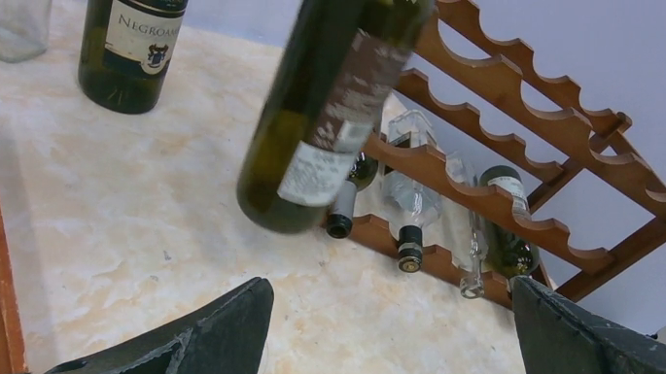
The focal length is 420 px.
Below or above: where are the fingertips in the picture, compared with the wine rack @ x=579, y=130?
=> below
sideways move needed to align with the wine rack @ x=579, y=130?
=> 18.6 centimeters right
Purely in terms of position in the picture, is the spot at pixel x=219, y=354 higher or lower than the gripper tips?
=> lower
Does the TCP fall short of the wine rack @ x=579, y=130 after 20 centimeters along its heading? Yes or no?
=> yes
